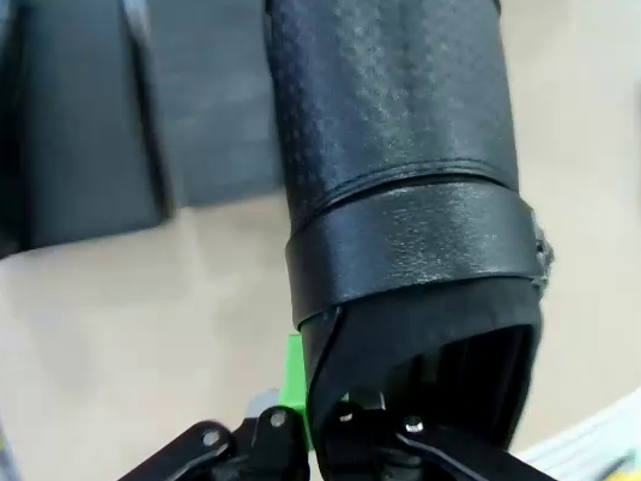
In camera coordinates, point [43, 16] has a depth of 29.8 cm.
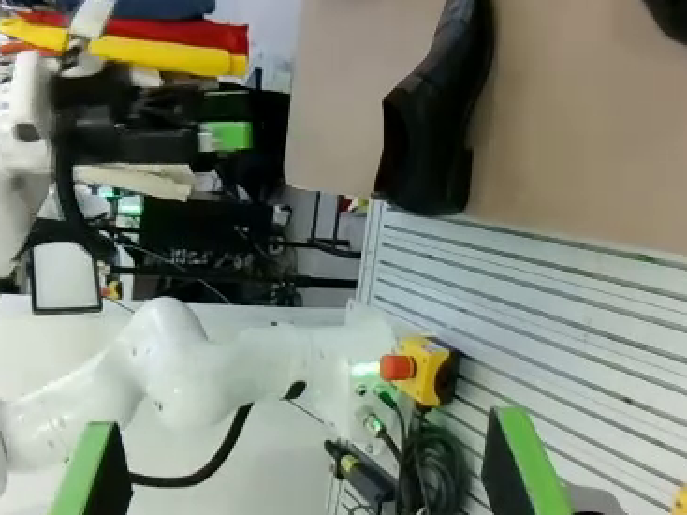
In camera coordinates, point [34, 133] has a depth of 51.4 cm.
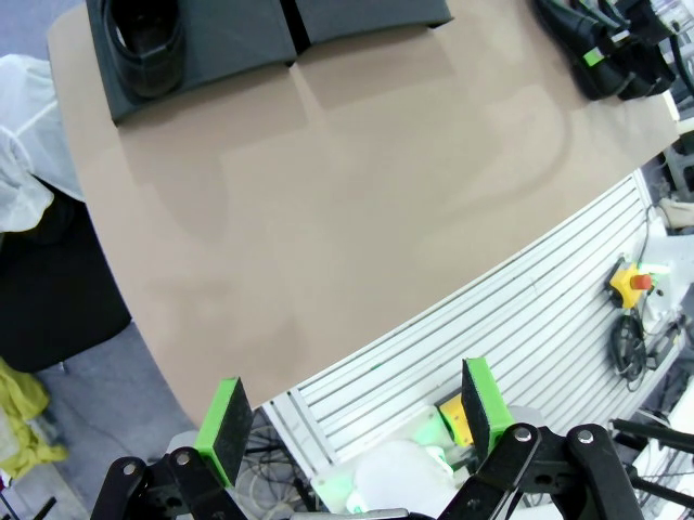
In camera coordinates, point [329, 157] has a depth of 45.9 cm.
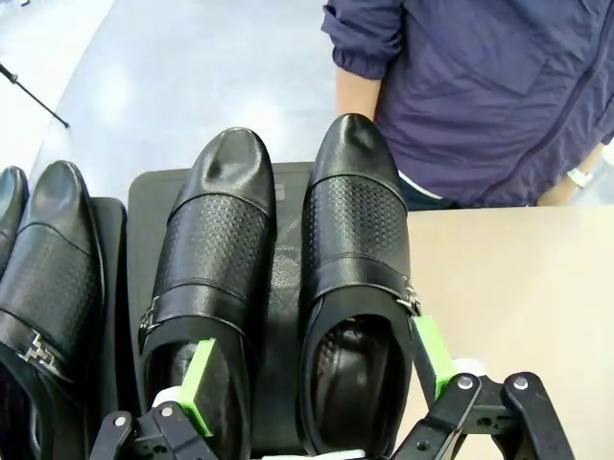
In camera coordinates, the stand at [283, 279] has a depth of 26.8 cm.
